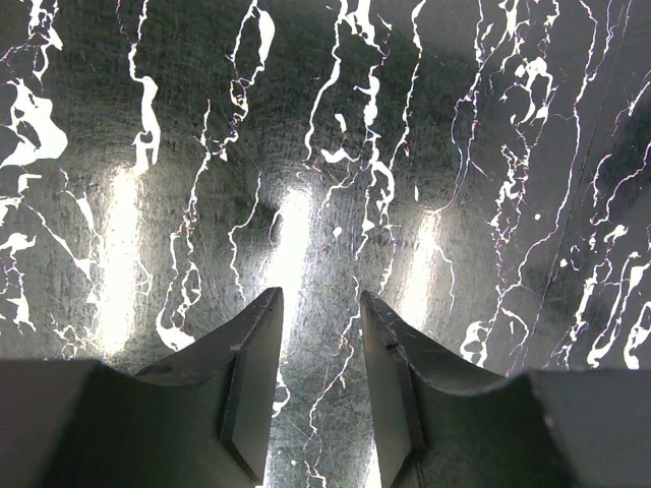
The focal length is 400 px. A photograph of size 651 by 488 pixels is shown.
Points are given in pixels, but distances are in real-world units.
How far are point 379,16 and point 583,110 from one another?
16.6 centimetres

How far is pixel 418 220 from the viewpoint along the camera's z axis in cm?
27.0

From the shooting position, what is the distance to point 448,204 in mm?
273

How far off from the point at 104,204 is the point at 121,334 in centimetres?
7.9

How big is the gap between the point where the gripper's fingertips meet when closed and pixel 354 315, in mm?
131

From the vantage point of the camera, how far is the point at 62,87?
202 mm

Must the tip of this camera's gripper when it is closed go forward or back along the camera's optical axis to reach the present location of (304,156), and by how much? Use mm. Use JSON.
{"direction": "forward", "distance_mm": 92}

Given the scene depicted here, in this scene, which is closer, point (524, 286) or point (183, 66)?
point (183, 66)

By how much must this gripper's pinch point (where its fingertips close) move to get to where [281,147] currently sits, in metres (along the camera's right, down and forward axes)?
(-0.025, -0.079, 0.088)

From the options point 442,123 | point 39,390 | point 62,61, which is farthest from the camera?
point 442,123

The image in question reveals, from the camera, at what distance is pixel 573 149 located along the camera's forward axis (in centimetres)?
28.8

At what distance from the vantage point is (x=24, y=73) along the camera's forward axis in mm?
197

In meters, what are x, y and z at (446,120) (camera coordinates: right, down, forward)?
(0.078, -0.083, 0.258)

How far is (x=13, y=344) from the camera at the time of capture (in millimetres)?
225

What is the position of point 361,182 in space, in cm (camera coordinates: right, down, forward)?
(2.2, -4.2, 25.4)

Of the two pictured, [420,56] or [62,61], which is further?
[420,56]

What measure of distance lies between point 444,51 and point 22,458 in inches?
10.86

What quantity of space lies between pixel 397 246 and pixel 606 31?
8.23 inches

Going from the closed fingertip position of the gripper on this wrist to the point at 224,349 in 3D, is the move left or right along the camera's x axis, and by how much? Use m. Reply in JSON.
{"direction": "left", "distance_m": 0.021}

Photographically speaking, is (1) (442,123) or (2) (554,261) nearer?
(1) (442,123)

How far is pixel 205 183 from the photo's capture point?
23.1 centimetres

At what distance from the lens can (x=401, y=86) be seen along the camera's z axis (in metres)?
0.25

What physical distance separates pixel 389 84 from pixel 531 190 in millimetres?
133

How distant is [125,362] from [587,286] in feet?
1.15

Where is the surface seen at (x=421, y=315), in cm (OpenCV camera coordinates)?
(6.9, 5.0, 28.9)

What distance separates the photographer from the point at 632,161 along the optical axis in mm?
304

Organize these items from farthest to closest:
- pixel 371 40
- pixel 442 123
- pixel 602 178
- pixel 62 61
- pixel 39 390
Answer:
pixel 602 178 > pixel 442 123 > pixel 371 40 > pixel 62 61 > pixel 39 390
